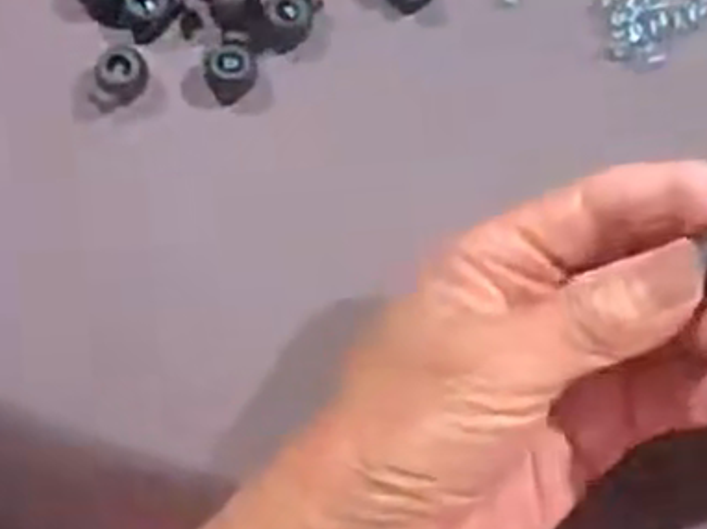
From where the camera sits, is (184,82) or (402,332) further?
(184,82)

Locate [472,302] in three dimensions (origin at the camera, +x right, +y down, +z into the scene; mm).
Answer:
(29, 9, 315)

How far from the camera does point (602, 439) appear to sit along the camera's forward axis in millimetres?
326

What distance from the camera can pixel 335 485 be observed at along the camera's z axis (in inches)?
11.71

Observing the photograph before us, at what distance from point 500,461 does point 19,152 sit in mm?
181

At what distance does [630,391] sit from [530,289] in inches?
1.54

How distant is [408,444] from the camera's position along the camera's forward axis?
0.293 metres

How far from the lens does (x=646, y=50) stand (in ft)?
1.274

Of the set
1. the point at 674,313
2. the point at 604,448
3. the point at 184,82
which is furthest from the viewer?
the point at 184,82

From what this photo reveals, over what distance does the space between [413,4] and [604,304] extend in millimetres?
136

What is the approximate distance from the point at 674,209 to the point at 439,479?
8.4 centimetres

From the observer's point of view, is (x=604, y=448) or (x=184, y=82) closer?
(x=604, y=448)

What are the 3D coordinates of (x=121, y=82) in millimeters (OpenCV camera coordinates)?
(-68, -53, 370)

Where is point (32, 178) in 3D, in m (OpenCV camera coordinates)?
(-0.098, -0.026, 0.385)

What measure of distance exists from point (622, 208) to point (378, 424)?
0.256ft

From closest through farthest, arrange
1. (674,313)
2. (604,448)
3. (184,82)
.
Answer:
(674,313) → (604,448) → (184,82)

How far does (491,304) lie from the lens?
31.4 centimetres

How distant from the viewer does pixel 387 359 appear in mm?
311

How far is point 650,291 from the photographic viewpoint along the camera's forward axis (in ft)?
0.965

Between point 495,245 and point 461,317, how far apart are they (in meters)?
0.020

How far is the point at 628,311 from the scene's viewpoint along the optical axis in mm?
293

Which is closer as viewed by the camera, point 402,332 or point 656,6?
point 402,332

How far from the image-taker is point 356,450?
0.297 m
